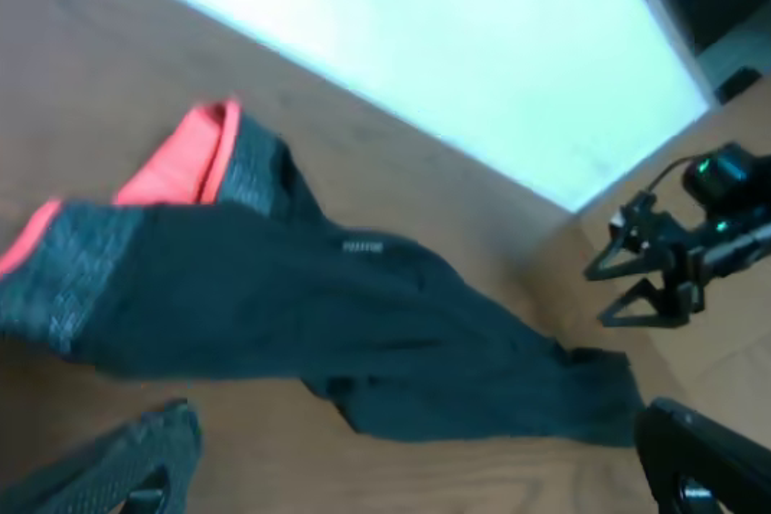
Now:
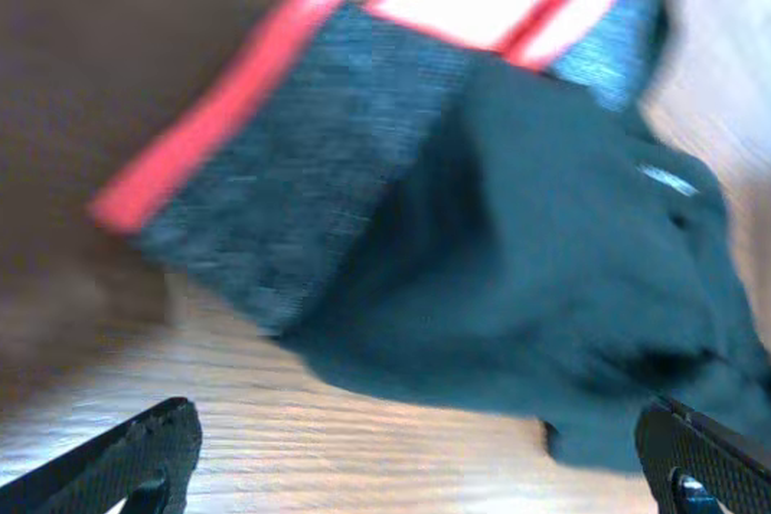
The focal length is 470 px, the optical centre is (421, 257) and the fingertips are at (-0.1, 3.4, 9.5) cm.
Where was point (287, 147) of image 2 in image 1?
[54, 264]
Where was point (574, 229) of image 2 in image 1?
[271, 275]
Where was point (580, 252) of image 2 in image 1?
[287, 289]
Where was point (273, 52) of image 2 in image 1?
[37, 231]
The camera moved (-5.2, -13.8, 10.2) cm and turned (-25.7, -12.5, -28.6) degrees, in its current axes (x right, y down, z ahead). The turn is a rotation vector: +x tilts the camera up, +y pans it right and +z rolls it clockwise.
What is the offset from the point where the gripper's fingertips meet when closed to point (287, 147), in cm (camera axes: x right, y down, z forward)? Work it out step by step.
Same point in image 1: (54, 264)
Lens distortion: small
With the camera's turn undone = (54, 264) rotated by (25.7, 12.5, 28.6) degrees = (241, -107)
Shift in y = -107 − 147 = -254 px
Pixels from centre = -107 − 257 = -364 px
Depth = (focal length × move down − pixels from centre × move ahead) / shift = (470 × (-13.8) − (-364) × 10.2) / (-254) = (-6486 − (-3712.8)) / (-254) = -2773.2 / (-254) = 10.9 cm
Right of the camera = (x − centre x) × depth / focal length = (287 − 421) × 10.9 / 470 = -3.1 cm
Down from the camera = (y − centre y) × depth / focal length = (147 − 257) × 10.9 / 470 = -2.6 cm
Offset = (right, down, depth) − fingertips = (-3.1, -2.6, 10.9) − (-0.1, 3.4, 9.5) = (-3.0, -6.0, 1.4) cm
Is that point where the fingertips would close? no
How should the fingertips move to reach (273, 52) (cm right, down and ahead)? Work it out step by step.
Same point in image 1: (37, 231)
Lens distortion: small
With the camera's turn undone = (37, 231) rotated by (25.7, 12.5, 28.6) degrees = (234, -155)
Shift in y = -155 − 52 = -207 px
Pixels from centre = -155 − 257 = -412 px
Depth = (focal length × move down − pixels from centre × move ahead) / shift = (470 × (-13.8) − (-412) × 10.2) / (-207) = (-6486 − (-4202.4)) / (-207) = -2283.6 / (-207) = 11.0 cm
Right of the camera = (x − centre x) × depth / focal length = (273 − 421) × 11.0 / 470 = -3.5 cm
Down from the camera = (y − centre y) × depth / focal length = (52 − 257) × 11.0 / 470 = -4.8 cm
Offset = (right, down, depth) − fingertips = (-3.5, -4.8, 11.0) − (-0.1, 3.4, 9.5) = (-3.4, -8.2, 1.5) cm
Is that point where the fingertips would close? no
